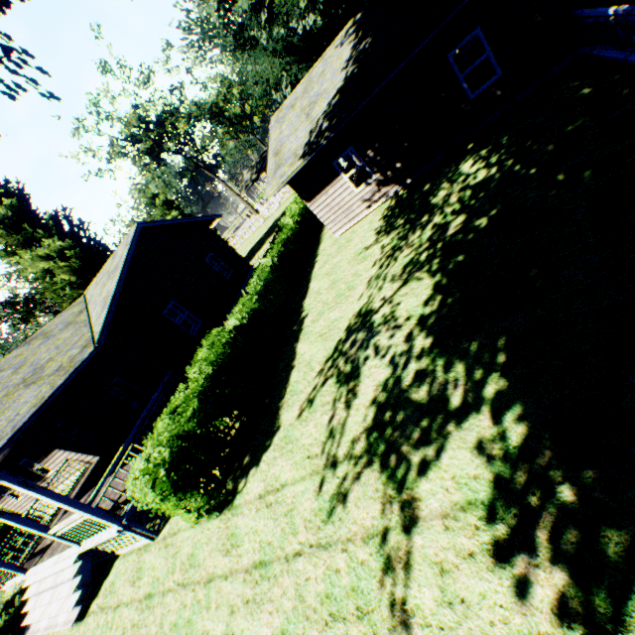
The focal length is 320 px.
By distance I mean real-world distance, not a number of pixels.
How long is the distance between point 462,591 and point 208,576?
5.31m

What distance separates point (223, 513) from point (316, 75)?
17228 millimetres

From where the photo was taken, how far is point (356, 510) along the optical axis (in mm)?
5023

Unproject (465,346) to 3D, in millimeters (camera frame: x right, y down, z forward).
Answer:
(2612, 515, 5590)

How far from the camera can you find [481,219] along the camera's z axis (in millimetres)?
7754

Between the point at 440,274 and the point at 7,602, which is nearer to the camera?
the point at 440,274

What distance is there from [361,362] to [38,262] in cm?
2611

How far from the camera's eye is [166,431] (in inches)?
299

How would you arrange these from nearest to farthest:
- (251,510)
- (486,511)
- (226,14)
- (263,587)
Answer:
(486,511), (263,587), (251,510), (226,14)

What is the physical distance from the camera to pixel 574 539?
3.12m

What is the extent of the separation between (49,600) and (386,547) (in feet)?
39.9

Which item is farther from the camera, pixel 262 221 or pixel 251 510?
pixel 262 221

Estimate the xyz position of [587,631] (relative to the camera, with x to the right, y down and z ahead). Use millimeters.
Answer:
(2307, 2679, 2709)

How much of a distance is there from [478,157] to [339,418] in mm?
9240

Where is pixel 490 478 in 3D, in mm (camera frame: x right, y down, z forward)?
(2171, 2021, 3980)

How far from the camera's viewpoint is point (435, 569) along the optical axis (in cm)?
378

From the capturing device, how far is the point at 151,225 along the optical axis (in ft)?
48.2

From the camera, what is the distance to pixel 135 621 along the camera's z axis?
717 cm

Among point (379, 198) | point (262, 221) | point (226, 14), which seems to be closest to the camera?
point (379, 198)

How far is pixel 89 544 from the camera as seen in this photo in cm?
910

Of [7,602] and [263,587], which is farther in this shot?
[7,602]

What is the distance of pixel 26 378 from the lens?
9867 mm

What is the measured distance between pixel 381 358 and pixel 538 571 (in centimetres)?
427
